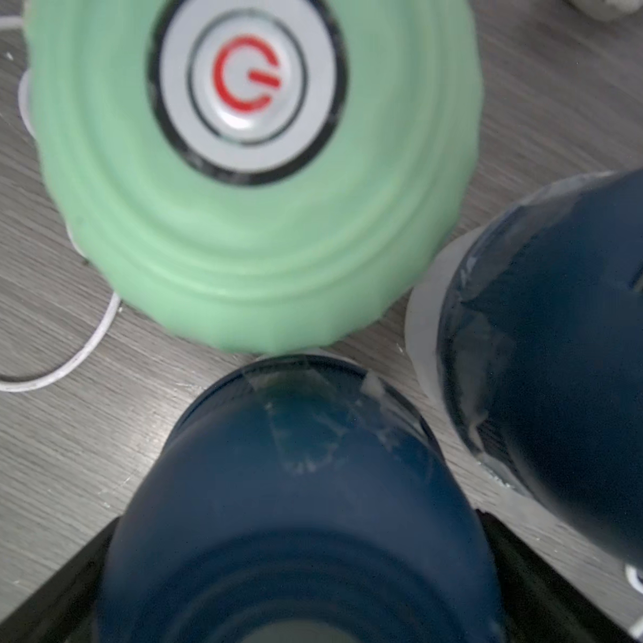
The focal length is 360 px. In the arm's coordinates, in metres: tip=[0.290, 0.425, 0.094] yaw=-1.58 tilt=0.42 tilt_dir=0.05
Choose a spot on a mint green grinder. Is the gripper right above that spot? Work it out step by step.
Mint green grinder: at (253, 194)
Where the gripper would land: (316, 432)
Offset right in the picture ≈ -0.008 m
Offset up in the picture ≈ 0.070 m
Picture right, in the arm's axes = (cos(yaw), sin(yaw)) = (cos(-1.58), sin(-1.58)) = (-0.009, -1.000)
Picture up, in the arm's axes = (-sin(yaw), cos(yaw)) = (1.000, -0.009)
Move = offset right × picture right + offset up × picture up = -0.008 × (-0.009, -1.000) + 0.070 × (1.000, -0.009) = (0.070, 0.007) m
Goal = tip + move = (0.290, 0.425) + (0.070, 0.007) = (0.360, 0.432) m
Length of the move = √(0.070² + 0.007²) = 0.070 m
Lined up (within 0.02 m)? 0.070 ≥ 0.02, so no
